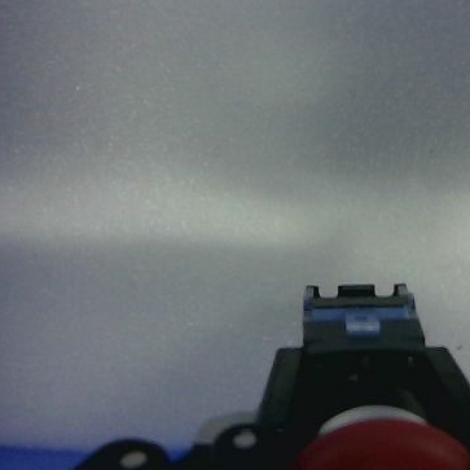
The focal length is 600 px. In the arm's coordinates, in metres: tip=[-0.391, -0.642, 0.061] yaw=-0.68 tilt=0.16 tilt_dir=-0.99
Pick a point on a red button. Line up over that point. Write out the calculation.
Red button: at (382, 448)
Going straight down, the gripper lands at: (338, 330)
Error right in the picture: about -0.008 m, ignoring height (the point only appears right of the landing spot because of the viewpoint)
Error up in the picture: about 0.018 m, ignoring height (the point only appears below the landing spot because of the viewpoint)
Picture right, in the arm's axes = (cos(yaw), sin(yaw)) = (cos(-0.68), sin(-0.68)) = (0.778, -0.629)
Picture up, in the arm's axes = (-sin(yaw), cos(yaw)) = (0.629, 0.778)
Move = error right * picture right + error up * picture up = -0.008 * (0.778, -0.629) + 0.018 * (0.629, 0.778) = (0.005, 0.019) m
Goal = tip + move = (-0.391, -0.642) + (0.005, 0.019) = (-0.386, -0.623) m
Distance to move = sqrt(0.005^2 + 0.019^2) = 0.01965 m
Lined up before the move (within 0.02 m)? 0.01965 < 0.02, so yes
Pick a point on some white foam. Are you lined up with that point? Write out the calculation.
White foam: at (212, 95)
Going straight down, the gripper lands at: (338, 330)
Error right in the picture: about -0.036 m
Error up in the picture: about 0.076 m
Picture right, in the arm's axes = (cos(yaw), sin(yaw)) = (cos(-0.68), sin(-0.68)) = (0.778, -0.629)
Picture up, in the arm's axes = (-sin(yaw), cos(yaw)) = (0.629, 0.778)
Move = error right * picture right + error up * picture up = -0.036 * (0.778, -0.629) + 0.076 * (0.629, 0.778) = (0.020, 0.082) m
Goal = tip + move = (-0.391, -0.642) + (0.020, 0.082) = (-0.371, -0.560) m
Distance to move = sqrt(0.020^2 + 0.082^2) = 0.084 m
Lined up (within 0.02 m)? 0.084 >= 0.02, so no
